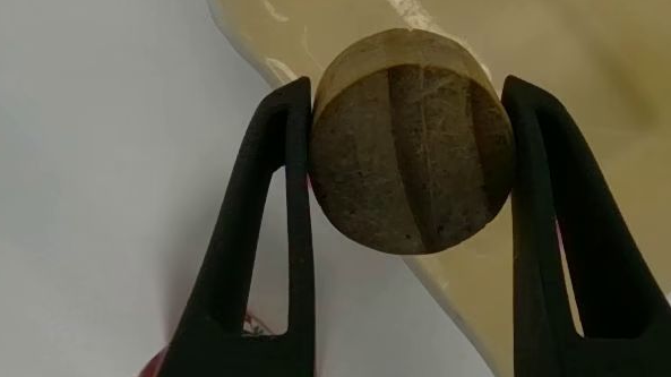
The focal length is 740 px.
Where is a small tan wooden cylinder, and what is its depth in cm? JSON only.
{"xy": [414, 157], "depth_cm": 11.1}
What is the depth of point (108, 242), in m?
0.26
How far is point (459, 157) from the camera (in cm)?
11.1
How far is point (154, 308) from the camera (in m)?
0.26
